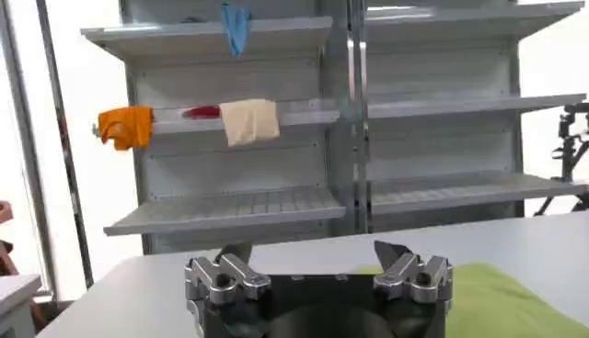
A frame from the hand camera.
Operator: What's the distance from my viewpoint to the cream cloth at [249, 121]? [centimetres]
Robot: roughly 109.2 centimetres
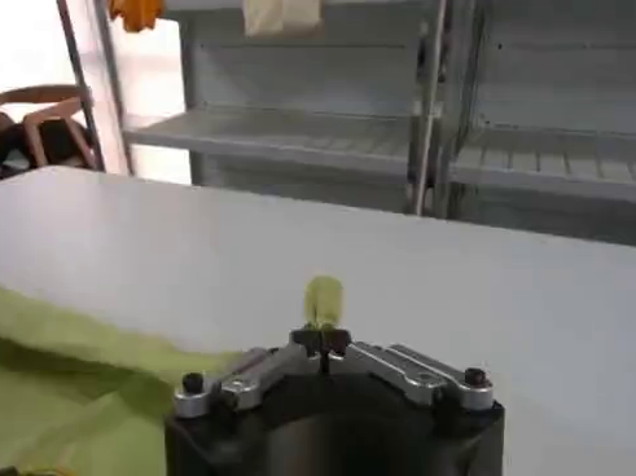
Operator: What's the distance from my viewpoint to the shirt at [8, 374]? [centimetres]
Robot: roughly 31.7 centimetres
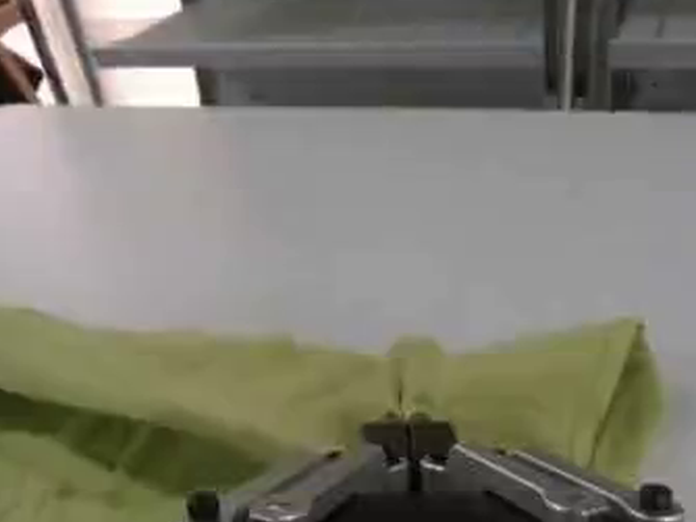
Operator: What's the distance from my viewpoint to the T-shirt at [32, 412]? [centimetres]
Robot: roughly 35.6 centimetres
